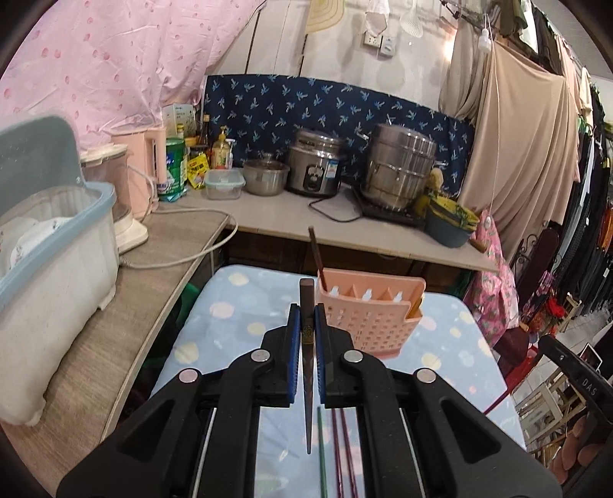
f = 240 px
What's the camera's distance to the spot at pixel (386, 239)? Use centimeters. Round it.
approx. 75 cm
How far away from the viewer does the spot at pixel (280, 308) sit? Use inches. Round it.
approx. 18 in
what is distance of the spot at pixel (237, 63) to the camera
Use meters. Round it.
approx. 0.92 m
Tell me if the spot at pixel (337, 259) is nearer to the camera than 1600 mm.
yes
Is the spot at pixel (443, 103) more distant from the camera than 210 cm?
no
